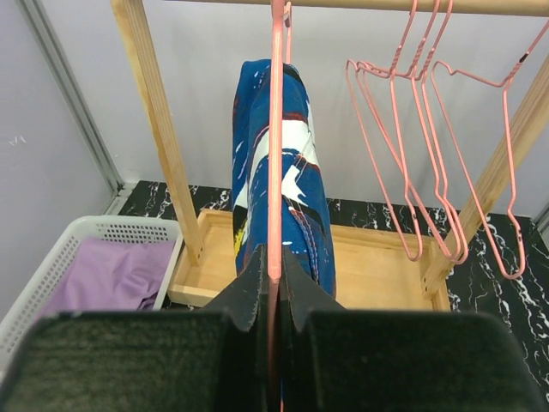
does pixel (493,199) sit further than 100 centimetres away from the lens No
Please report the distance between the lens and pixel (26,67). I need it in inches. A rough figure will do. 27 inches
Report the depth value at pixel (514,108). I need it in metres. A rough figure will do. 0.68 metres
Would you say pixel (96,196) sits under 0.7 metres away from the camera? No
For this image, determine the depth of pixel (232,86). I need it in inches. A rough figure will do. 29 inches
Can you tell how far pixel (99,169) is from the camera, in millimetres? 941 millimetres
